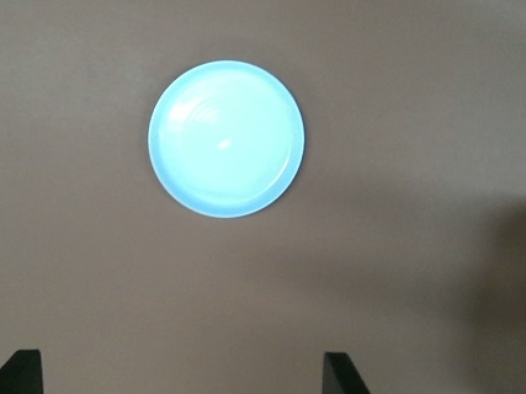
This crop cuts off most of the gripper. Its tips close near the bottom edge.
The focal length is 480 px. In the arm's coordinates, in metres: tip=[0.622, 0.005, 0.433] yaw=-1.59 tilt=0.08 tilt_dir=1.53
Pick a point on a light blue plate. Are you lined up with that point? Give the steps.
Light blue plate: at (226, 134)
Going straight down, the gripper lands at: (231, 219)
Gap right in the image ≈ -0.006 m
Gap up in the image ≈ 0.103 m
Image right, in the arm's axes = (cos(yaw), sin(yaw)) = (cos(-1.59), sin(-1.59)) = (-0.019, -1.000)
Image up, in the arm's axes = (-sin(yaw), cos(yaw)) = (1.000, -0.019)
Move = gap right * image right + gap up * image up = -0.006 * (-0.019, -1.000) + 0.103 * (1.000, -0.019) = (0.103, 0.004) m
New position = tip + move = (0.622, 0.005) + (0.103, 0.004) = (0.725, 0.009) m
Distance to move = sqrt(0.103^2 + 0.004^2) = 0.103 m
Lined up (within 0.02 m)? 0.103 >= 0.02, so no
